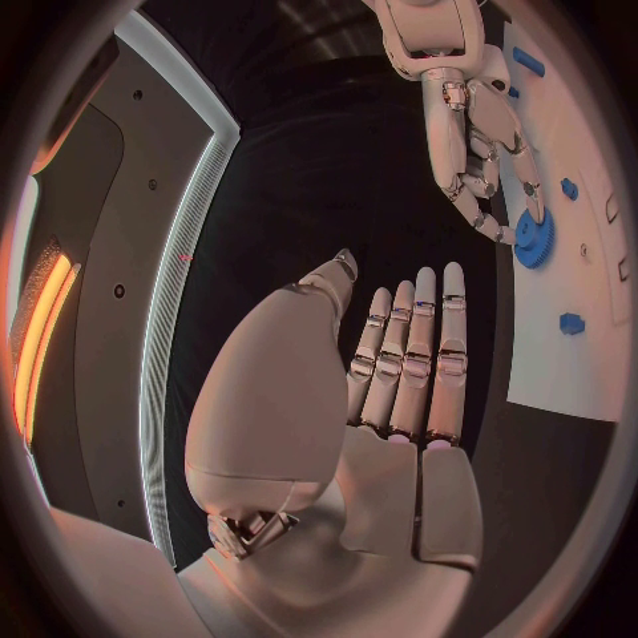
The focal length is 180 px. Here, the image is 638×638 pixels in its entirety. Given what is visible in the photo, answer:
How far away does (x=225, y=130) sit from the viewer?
116.4 cm

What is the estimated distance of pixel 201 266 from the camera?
3.290ft

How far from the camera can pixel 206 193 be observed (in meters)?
1.115

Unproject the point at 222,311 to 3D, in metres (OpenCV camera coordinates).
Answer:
(-0.500, -0.034, 0.839)

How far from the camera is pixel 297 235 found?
0.761 metres

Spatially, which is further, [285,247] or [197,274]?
[197,274]

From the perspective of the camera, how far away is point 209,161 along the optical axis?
3.619 ft

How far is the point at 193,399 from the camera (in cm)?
81.1

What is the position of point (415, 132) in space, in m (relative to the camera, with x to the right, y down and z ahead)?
(0.483, -0.777, 0.668)

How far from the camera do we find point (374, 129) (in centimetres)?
75.7

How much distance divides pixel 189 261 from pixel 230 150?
889 millimetres

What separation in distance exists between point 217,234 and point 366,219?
92.3 centimetres

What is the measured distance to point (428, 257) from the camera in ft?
1.786

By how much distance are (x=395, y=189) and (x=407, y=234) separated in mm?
192

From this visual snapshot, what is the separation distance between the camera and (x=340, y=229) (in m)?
0.689

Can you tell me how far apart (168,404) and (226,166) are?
1.552 m

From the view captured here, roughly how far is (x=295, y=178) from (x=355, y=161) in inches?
12.69

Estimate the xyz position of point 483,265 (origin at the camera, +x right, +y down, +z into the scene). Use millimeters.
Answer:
(547, -149, 459)

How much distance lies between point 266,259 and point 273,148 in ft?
2.537

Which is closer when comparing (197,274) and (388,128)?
(388,128)

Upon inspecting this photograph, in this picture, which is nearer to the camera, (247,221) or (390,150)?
(390,150)
